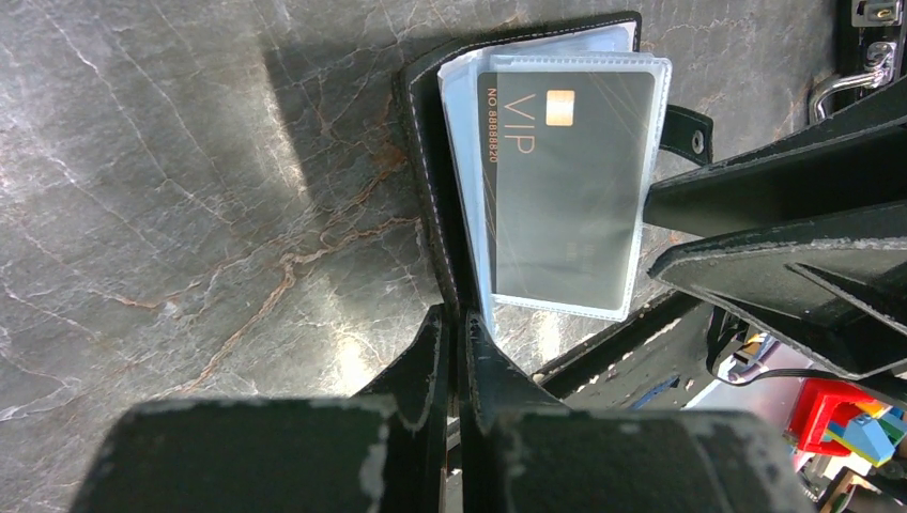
Would a leftward sideways sweep of the gripper, in the camera's view, be the direction that could clip the black stitched wallet?
a) no
b) yes
=> a
With pixel x growing to the right, is the black stitched wallet's x-coordinate larger or smaller than the gripper's in the camera image?
a) smaller
b) larger
=> b
